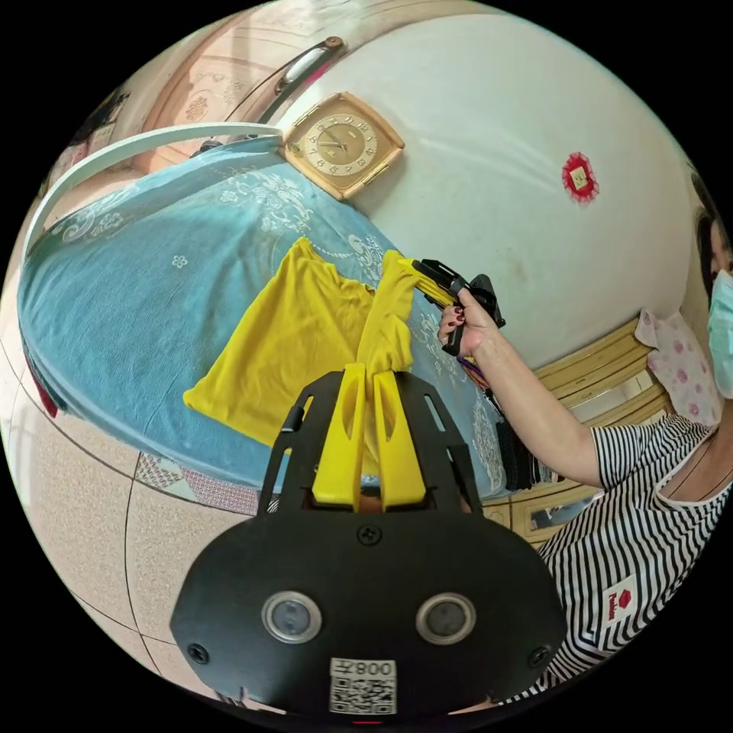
- farther from viewpoint the point at column 540, row 342 vs the point at column 470, row 273: The point at column 540, row 342
- the point at column 333, row 349 depth estimate: 35 cm
- 3D distance between the point at column 537, row 507 and the point at column 548, row 383: 115 cm
- distant one of the point at column 548, row 383, the point at column 464, row 204: The point at column 548, row 383
